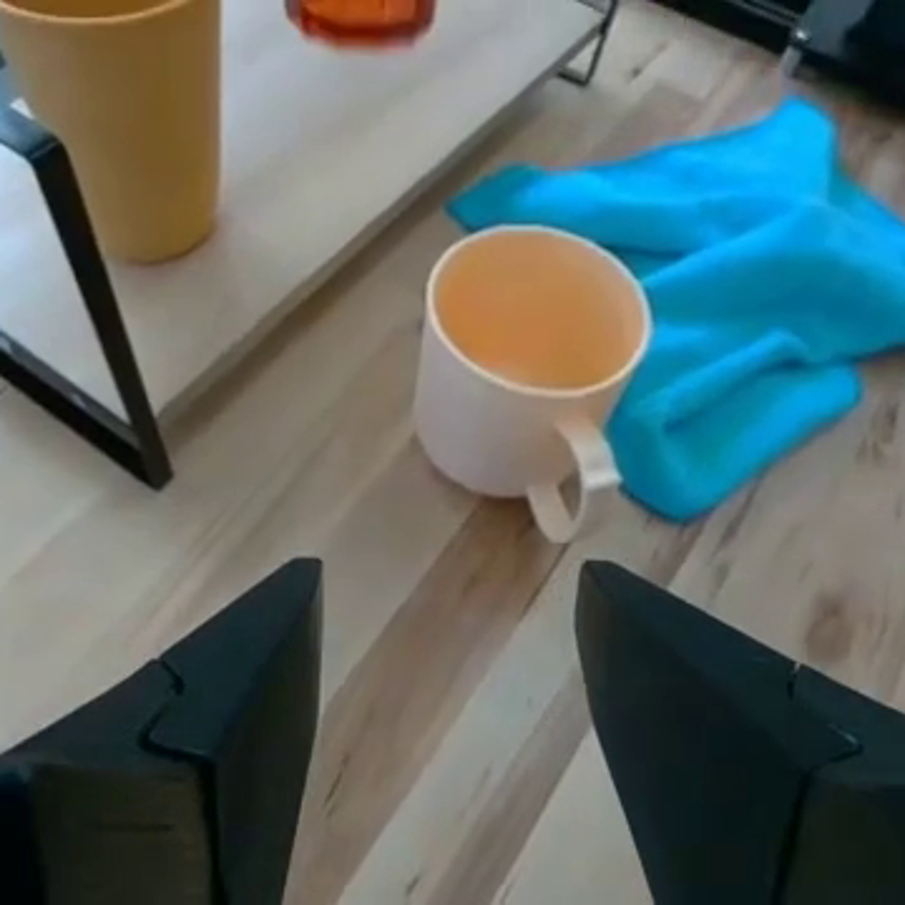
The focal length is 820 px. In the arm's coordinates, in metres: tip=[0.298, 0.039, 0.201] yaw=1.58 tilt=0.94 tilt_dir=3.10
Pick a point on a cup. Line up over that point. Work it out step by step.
Cup: pixel (539, 318)
Spot straight below the gripper: (378, 854)
Gap right in the image ≈ 0.066 m
Gap up in the image ≈ 0.208 m
Image right, in the arm's axes = (cos(yaw), sin(yaw)) = (cos(1.58), sin(1.58)) = (-0.009, 1.000)
Image up, in the arm's axes = (-sin(yaw), cos(yaw)) = (-1.000, -0.009)
Move = gap right × image right + gap up × image up = 0.066 × (-0.009, 1.000) + 0.208 × (-1.000, -0.009) = (-0.209, 0.064) m
Goal = tip + move = (0.298, 0.039) + (-0.209, 0.064) = (0.089, 0.103) m
Length of the move = √((-0.209)² + 0.064²) = 0.219 m
Lined up to begin with (within 0.02 m)? 0.219 ≥ 0.02, so no
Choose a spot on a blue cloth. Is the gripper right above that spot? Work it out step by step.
Blue cloth: pixel (795, 280)
Spot straight below the gripper: (378, 854)
Gap right in the image ≈ 0.208 m
Gap up in the image ≈ 0.261 m
Image right, in the arm's axes = (cos(yaw), sin(yaw)) = (cos(1.58), sin(1.58)) = (-0.009, 1.000)
Image up, in the arm's axes = (-sin(yaw), cos(yaw)) = (-1.000, -0.009)
Move = gap right × image right + gap up × image up = 0.208 × (-0.009, 1.000) + 0.261 × (-1.000, -0.009) = (-0.263, 0.206) m
Goal = tip + move = (0.298, 0.039) + (-0.263, 0.206) = (0.035, 0.245) m
Length of the move = √((-0.263)² + 0.206²) = 0.334 m
Lined up (within 0.02 m)? 0.334 ≥ 0.02, so no
